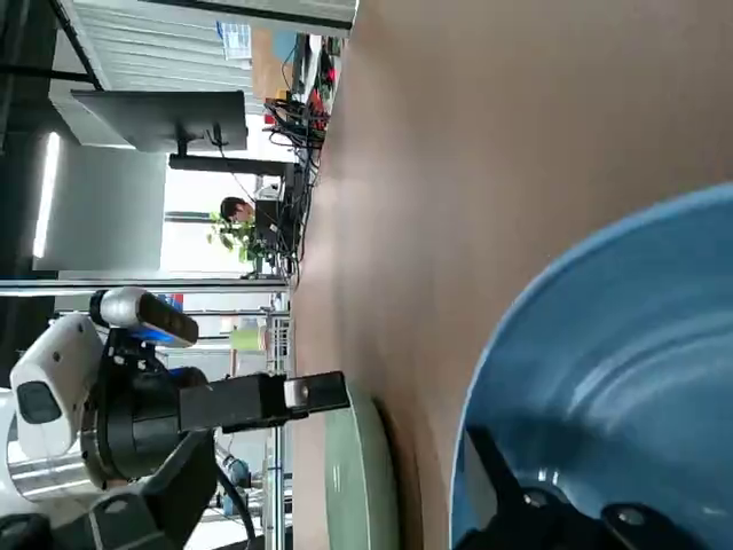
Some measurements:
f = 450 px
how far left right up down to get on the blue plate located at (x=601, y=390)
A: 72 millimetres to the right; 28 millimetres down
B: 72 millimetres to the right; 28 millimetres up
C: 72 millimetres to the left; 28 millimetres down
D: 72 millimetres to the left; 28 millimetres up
B
